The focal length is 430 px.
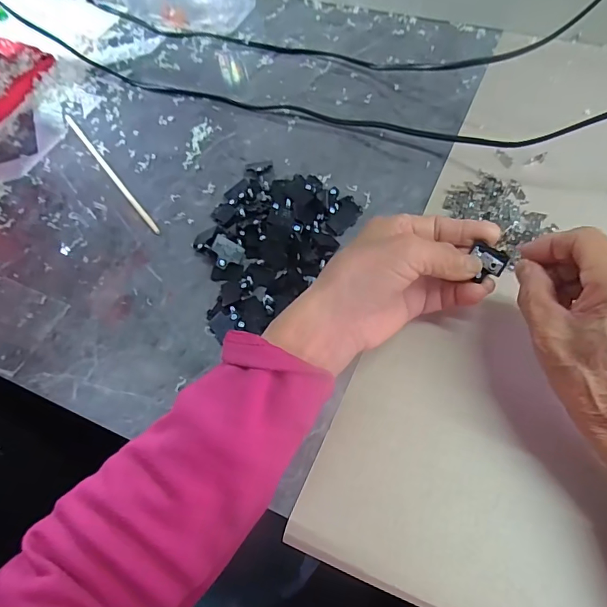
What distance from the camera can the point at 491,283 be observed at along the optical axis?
274 millimetres

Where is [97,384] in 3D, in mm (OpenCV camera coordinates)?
(-147, 63, 319)

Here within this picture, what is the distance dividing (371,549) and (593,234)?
0.214 meters

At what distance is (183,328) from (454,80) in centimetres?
36.3

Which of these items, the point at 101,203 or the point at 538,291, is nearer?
the point at 538,291

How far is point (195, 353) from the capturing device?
32.2 centimetres

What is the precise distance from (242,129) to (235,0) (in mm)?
217

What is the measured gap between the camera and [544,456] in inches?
9.56

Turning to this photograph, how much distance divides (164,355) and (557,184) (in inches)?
13.76

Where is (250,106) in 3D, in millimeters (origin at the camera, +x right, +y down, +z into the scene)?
(-48, -187, 477)

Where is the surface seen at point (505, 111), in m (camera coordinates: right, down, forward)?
(0.193, -0.173, 0.424)

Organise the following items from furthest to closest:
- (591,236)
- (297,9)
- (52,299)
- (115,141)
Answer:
(297,9) → (115,141) → (52,299) → (591,236)

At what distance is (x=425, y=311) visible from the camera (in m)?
0.292

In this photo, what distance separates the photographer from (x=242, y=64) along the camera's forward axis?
0.516 metres

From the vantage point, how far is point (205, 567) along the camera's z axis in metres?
0.233

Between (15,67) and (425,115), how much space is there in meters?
0.425

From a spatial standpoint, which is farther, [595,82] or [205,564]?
[595,82]

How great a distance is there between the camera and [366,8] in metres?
0.554

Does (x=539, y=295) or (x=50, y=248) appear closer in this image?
(x=539, y=295)

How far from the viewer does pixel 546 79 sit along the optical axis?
439mm

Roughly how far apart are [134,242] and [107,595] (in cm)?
27.1

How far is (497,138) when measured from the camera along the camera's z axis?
1.336ft

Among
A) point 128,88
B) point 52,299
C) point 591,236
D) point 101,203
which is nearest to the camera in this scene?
point 591,236
